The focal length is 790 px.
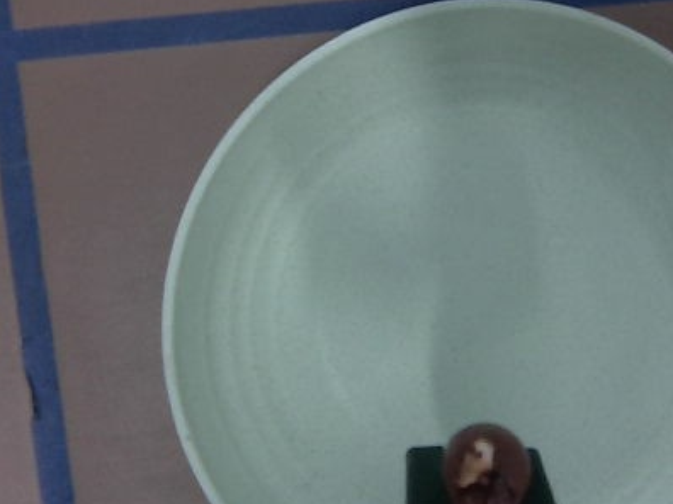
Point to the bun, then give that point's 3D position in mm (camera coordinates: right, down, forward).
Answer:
[485, 472], at (28, 42, 148)

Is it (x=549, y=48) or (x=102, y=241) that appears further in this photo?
(x=102, y=241)

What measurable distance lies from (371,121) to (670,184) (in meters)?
0.11

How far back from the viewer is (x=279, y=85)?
0.25 m

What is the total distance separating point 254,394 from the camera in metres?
0.28

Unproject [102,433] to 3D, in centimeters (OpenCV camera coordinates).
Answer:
(-8.1, 6.3, 28.8)

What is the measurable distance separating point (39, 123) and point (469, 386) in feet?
0.58

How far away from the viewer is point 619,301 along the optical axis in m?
0.27

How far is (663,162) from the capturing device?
261 mm

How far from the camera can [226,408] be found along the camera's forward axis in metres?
0.27

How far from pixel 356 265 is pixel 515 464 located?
135 mm

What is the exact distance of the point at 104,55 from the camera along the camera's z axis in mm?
280

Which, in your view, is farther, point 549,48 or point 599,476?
point 599,476

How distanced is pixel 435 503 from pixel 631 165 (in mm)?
173

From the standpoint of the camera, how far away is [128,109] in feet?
0.92

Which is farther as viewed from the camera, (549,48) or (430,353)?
(430,353)

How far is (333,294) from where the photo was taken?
0.28 m

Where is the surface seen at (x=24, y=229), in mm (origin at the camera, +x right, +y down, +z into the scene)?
(-108, -8, 285)
